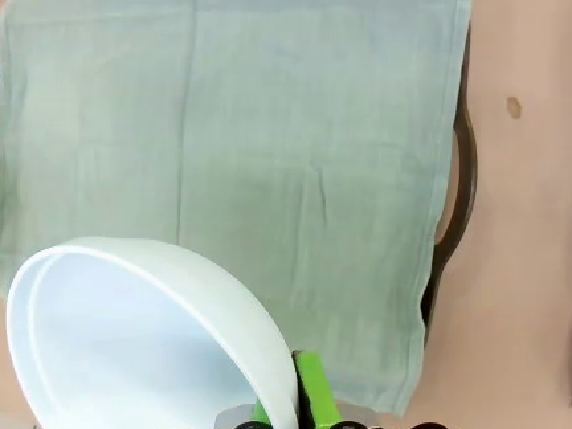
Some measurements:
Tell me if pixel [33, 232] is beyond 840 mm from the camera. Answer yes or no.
no
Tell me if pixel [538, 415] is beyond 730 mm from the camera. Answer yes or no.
no
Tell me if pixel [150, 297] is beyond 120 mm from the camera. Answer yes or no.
yes
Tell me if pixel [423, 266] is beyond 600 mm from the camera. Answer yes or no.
no
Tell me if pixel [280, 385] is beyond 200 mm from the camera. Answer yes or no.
no
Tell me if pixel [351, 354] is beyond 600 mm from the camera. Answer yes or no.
no
